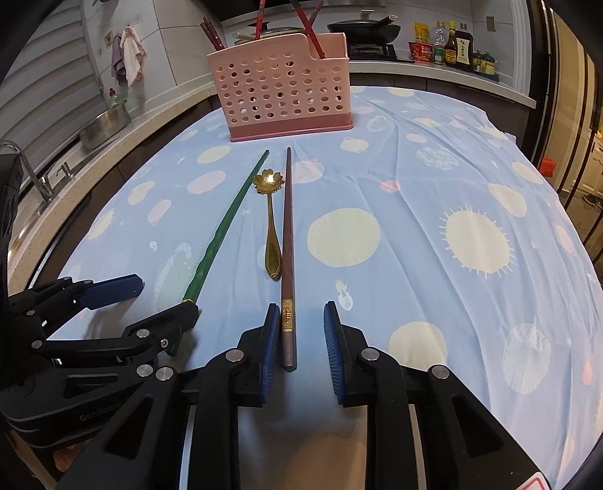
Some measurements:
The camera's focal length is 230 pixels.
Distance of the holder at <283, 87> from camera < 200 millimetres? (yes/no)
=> No
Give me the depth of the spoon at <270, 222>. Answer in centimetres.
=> 18.1
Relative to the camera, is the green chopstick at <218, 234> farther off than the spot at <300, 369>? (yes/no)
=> Yes
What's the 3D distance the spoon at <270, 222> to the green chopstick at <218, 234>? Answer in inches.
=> 1.7
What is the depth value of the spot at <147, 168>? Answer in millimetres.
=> 327
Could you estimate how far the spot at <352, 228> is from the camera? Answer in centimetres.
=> 16.5
